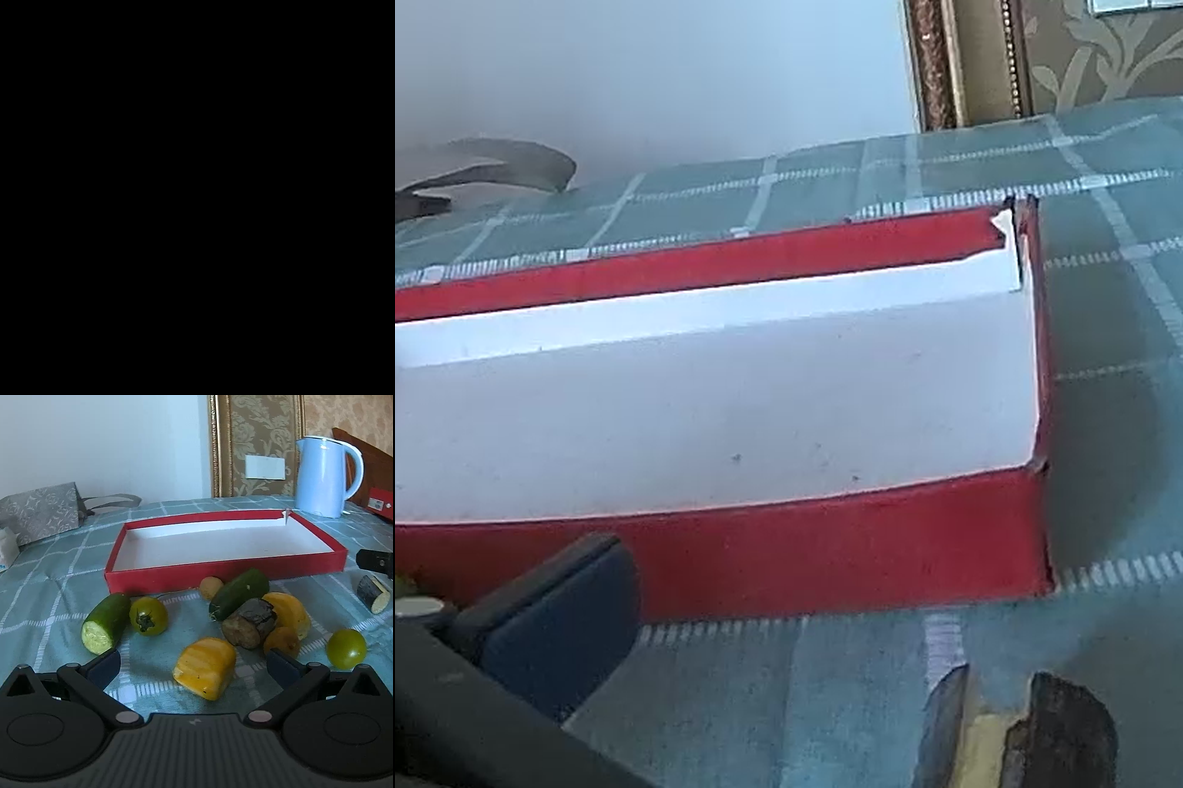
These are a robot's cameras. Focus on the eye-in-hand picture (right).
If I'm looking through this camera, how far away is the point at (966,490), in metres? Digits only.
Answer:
0.227
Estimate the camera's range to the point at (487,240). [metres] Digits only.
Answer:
0.638
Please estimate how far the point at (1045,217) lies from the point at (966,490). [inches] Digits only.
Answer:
11.5
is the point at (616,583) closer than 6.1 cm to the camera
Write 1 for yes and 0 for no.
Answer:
0
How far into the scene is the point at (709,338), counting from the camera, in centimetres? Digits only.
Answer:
41.6
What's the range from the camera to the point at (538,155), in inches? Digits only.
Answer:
28.0
